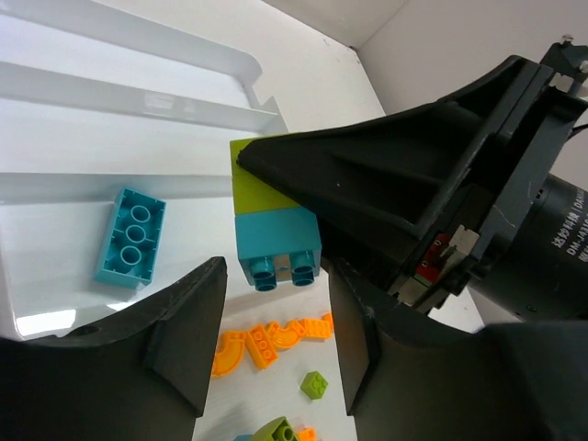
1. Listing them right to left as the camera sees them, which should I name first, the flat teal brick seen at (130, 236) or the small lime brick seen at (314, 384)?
the small lime brick
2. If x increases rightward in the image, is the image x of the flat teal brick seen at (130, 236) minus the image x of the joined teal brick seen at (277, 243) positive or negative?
negative
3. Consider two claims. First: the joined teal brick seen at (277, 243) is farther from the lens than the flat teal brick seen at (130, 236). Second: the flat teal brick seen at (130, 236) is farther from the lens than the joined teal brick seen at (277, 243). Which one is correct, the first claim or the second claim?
the second claim
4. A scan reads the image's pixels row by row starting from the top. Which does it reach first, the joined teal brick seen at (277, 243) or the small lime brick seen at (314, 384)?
the joined teal brick
